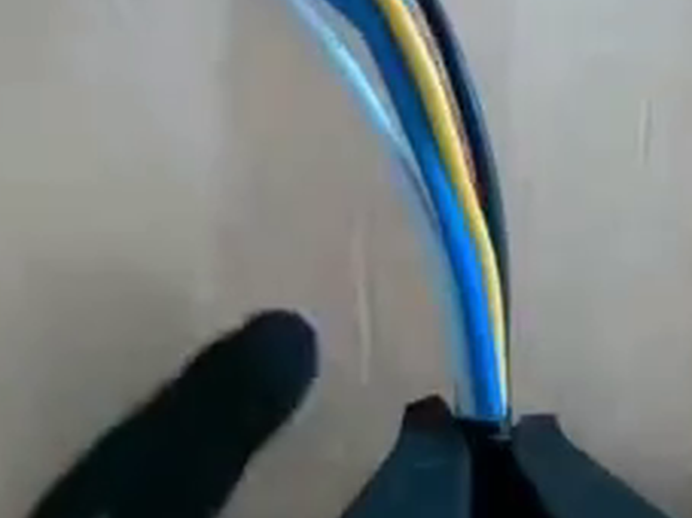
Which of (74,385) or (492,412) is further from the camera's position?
(74,385)

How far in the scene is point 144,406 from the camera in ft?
0.53

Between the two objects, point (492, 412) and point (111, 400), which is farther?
point (111, 400)

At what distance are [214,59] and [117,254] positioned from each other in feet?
0.11

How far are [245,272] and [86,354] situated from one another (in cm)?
2.9

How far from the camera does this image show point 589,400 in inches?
6.29

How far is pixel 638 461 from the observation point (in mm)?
160

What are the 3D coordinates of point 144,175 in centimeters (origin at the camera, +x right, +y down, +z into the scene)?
(-3.2, -1.3, 16.0)

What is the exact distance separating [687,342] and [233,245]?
0.08 metres

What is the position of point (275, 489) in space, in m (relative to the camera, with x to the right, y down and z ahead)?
(-0.011, 0.038, 0.162)

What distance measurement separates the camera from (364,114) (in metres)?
0.16

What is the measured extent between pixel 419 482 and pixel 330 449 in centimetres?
7.9

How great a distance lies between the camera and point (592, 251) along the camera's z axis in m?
0.16

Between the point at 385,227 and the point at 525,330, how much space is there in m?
0.03

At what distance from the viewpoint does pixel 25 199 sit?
161 millimetres

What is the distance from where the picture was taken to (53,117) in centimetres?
16.0

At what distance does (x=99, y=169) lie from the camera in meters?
0.16

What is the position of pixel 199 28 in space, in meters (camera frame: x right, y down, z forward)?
(-0.023, -0.036, 0.159)

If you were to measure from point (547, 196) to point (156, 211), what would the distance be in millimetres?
63

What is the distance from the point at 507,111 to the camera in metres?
0.16
